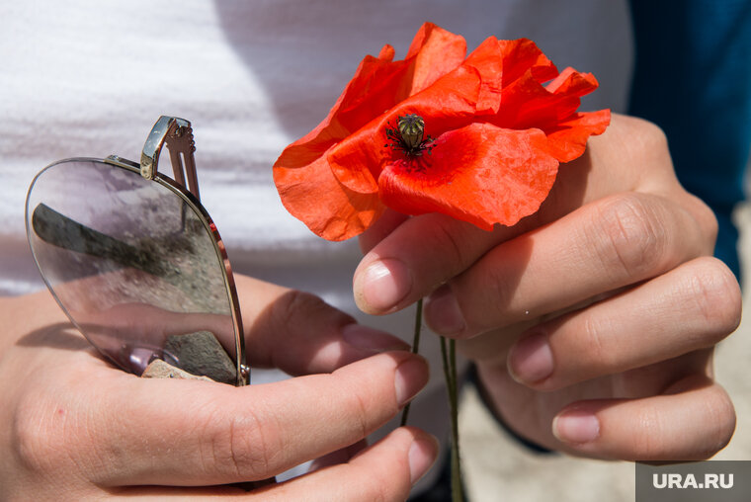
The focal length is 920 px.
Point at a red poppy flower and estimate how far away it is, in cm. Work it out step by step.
Position in the image: (458, 147)
Endpoints: (274, 180), (594, 88)
Apparent size = √((594 − 274)² + (180 − 88)²) = 333 px
Actual size ≈ 7.2 cm
Depth = focal length × actual size ÷ apparent size = 920 × 7.2 ÷ 333 = 19.9 cm
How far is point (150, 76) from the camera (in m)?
0.28
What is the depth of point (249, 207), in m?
0.29
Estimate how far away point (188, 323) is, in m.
0.23
